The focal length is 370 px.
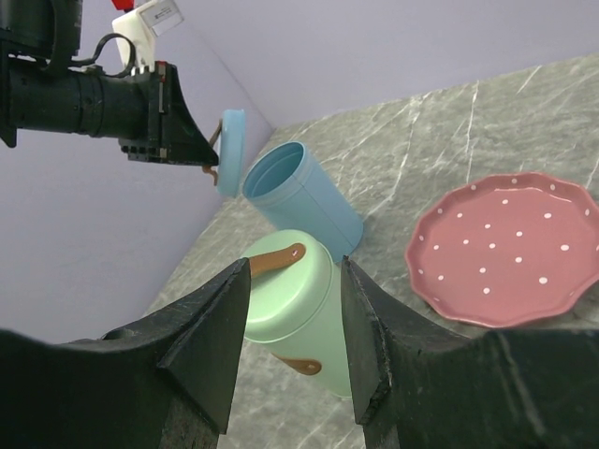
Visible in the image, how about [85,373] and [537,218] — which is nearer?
[85,373]

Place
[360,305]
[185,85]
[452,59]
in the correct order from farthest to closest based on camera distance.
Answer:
[185,85]
[452,59]
[360,305]

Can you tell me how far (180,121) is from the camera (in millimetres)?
397

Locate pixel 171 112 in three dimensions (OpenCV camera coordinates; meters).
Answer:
(-0.139, -0.113, 0.378)

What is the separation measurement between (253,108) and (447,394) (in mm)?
1018

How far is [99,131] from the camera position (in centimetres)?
33.8

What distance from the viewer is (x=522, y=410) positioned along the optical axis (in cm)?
3.0

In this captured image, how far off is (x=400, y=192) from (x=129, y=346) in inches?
20.68

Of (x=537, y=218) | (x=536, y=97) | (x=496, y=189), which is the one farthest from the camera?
(x=536, y=97)

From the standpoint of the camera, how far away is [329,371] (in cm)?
34.8

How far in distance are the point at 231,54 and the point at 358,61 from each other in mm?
340

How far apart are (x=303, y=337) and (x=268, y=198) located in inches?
7.84

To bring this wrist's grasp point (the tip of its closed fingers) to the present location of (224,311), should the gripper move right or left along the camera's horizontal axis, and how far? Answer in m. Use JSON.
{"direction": "left", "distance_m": 0.018}

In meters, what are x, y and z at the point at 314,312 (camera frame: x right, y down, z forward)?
(0.007, 0.075, 0.304)

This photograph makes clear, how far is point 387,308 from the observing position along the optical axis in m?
0.09

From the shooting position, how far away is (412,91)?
2.336ft

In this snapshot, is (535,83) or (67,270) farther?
(67,270)

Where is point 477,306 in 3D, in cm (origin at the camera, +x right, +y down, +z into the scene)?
(17.1, 8.4, 36.5)

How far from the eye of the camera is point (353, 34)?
2.228 feet

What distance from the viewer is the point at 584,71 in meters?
0.49

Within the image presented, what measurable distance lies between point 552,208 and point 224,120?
14.50 inches

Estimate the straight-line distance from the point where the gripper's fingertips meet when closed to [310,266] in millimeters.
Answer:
162

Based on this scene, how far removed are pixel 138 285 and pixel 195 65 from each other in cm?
52.9

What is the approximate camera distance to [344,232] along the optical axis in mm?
515

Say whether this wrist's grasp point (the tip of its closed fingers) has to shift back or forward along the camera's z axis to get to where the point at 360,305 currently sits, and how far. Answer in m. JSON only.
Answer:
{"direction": "back", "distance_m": 0.054}

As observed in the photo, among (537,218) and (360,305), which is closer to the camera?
(360,305)

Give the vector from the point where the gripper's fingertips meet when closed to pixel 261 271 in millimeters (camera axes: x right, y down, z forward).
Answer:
(-34, 24, 171)
